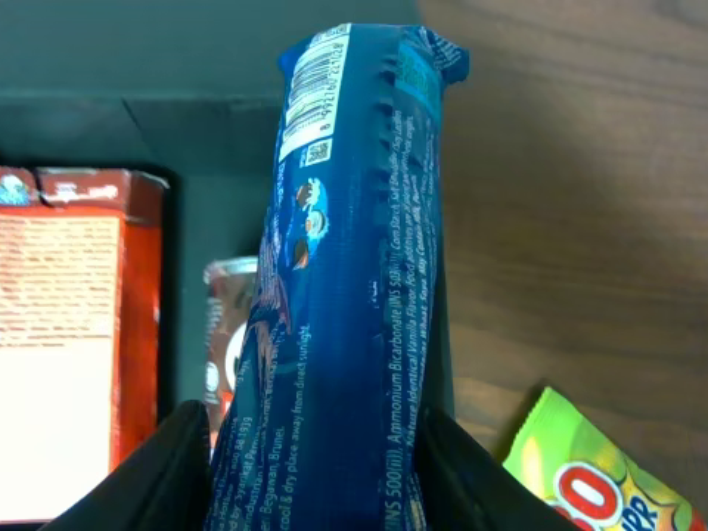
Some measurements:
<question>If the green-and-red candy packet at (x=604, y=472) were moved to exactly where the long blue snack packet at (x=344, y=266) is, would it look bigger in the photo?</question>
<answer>Yes</answer>
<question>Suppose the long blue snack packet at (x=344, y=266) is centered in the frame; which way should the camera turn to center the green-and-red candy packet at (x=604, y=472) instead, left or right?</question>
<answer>Right</answer>
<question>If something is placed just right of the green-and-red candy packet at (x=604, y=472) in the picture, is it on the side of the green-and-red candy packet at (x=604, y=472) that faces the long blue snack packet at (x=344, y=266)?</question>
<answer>No</answer>
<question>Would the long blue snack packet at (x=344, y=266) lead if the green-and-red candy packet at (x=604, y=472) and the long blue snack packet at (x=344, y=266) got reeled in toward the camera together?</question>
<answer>Yes</answer>
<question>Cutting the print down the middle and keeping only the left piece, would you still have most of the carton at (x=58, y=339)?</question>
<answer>Yes</answer>
